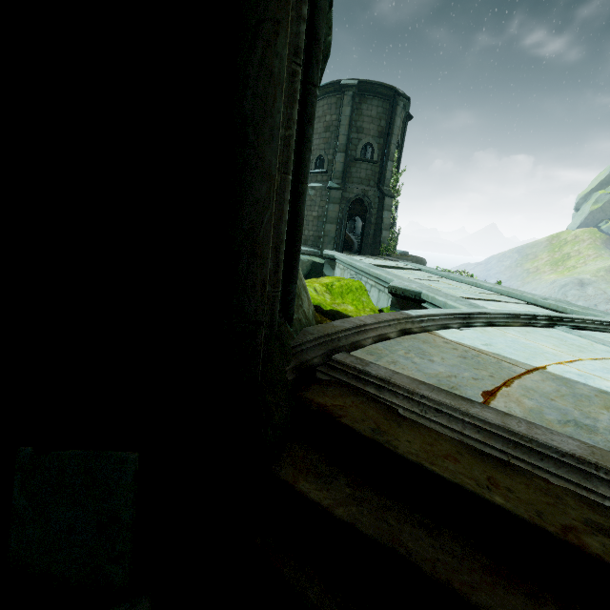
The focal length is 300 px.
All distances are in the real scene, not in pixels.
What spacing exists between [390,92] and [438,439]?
69.2 feet

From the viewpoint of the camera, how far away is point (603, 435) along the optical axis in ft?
7.15

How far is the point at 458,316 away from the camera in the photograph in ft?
15.7

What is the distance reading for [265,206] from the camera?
5.83 ft

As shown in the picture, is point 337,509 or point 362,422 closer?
point 337,509

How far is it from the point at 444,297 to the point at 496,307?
189 cm

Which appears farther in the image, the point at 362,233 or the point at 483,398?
the point at 362,233

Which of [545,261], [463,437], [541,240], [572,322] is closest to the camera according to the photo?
[463,437]

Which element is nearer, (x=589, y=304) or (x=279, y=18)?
(x=279, y=18)

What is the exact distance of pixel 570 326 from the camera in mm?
5438

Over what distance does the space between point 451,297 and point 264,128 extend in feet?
19.2

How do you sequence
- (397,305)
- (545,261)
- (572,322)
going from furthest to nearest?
(545,261), (397,305), (572,322)

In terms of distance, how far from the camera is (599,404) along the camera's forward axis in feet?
8.69

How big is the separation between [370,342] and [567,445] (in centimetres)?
183

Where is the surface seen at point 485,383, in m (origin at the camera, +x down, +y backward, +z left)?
(0.72, -2.80, -1.66)

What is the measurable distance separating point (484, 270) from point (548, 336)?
70.9 m

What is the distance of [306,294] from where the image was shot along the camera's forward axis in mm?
3768

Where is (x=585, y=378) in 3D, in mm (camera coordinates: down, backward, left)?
(774, -3197, -2942)

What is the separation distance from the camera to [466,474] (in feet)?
5.93

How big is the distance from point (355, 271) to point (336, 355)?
999 cm

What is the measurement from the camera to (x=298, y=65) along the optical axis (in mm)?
2029

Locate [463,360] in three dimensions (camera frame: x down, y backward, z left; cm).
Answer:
(61, -331, -172)
